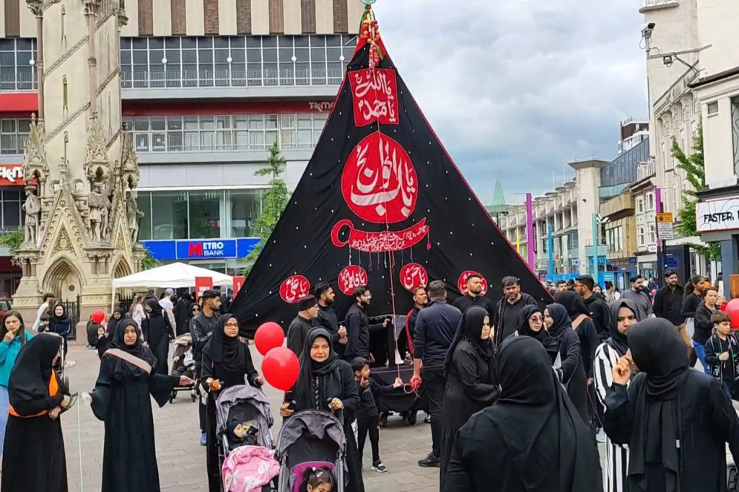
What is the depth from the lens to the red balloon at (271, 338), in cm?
768.4
